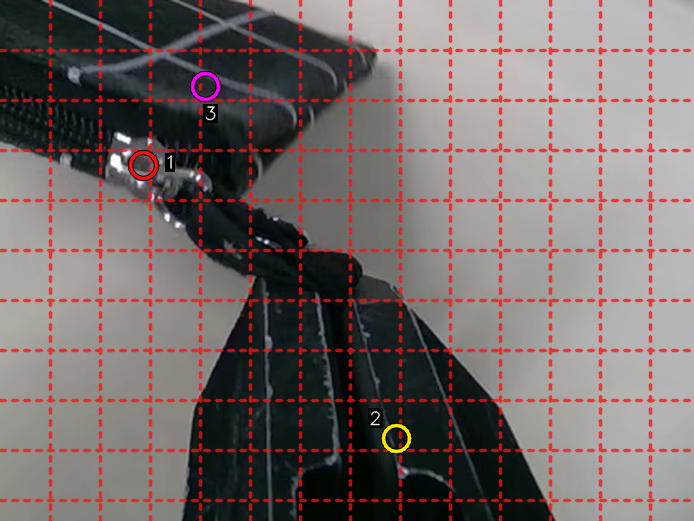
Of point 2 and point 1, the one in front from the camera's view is point 2.
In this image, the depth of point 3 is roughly 11 centimeters.
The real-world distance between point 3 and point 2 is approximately 7 centimeters.
